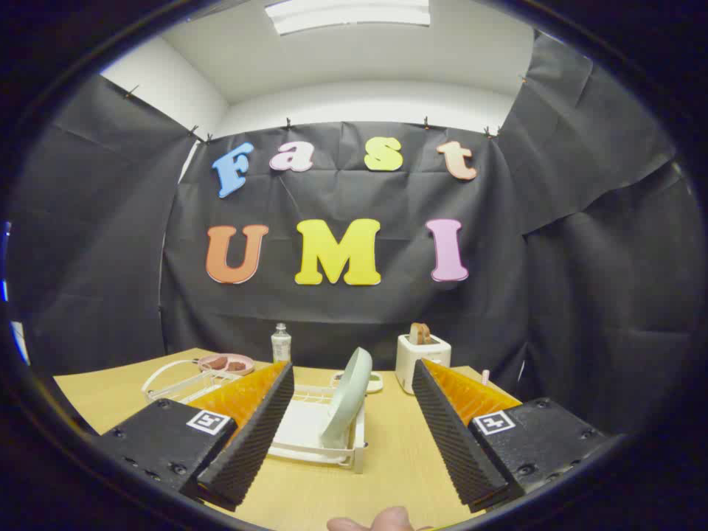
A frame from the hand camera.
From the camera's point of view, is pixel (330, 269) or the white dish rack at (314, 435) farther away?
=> Pixel (330, 269)
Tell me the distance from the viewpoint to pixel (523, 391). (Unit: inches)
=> Approximately 29 inches
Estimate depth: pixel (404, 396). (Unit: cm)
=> Approximately 51 centimetres
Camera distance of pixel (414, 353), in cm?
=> Approximately 57 centimetres
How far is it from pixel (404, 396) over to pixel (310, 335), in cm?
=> Approximately 51 centimetres
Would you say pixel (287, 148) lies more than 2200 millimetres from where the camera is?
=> No
